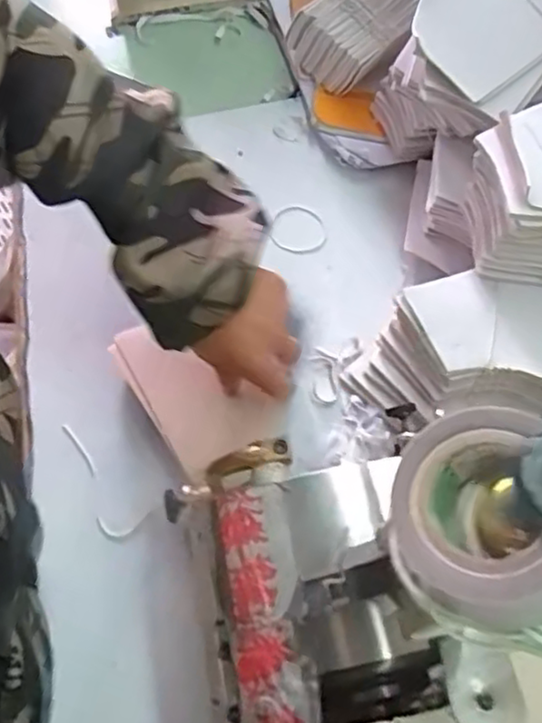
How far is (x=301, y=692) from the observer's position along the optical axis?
1.181 ft

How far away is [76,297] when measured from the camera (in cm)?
61.4

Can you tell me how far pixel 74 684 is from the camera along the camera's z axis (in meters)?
0.504

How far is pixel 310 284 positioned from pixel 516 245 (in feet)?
0.649

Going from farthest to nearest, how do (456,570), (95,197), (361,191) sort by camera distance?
(361,191) → (95,197) → (456,570)

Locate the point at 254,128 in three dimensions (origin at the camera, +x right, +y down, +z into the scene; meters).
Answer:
(-0.018, -0.257, 0.697)

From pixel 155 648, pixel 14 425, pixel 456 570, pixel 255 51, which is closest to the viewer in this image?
pixel 456 570

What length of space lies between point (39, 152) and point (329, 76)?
400 millimetres

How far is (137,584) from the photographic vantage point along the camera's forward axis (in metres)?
0.517

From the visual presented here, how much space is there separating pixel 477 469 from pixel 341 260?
0.438m

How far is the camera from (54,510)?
540 mm

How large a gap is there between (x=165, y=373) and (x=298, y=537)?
211 millimetres

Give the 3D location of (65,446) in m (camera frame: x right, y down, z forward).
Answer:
(-0.167, 0.065, 0.556)

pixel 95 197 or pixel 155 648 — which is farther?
pixel 155 648

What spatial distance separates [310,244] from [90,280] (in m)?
0.214

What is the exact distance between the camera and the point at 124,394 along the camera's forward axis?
55.2 cm

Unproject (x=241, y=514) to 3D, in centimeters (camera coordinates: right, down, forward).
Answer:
(-1.8, 8.2, 39.6)

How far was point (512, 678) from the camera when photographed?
0.362 metres

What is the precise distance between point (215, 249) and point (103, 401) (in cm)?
19.0

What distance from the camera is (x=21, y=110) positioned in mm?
372

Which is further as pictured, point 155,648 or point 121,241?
point 155,648

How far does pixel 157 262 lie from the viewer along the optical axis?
42.7cm

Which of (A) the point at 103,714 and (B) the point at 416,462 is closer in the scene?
(B) the point at 416,462
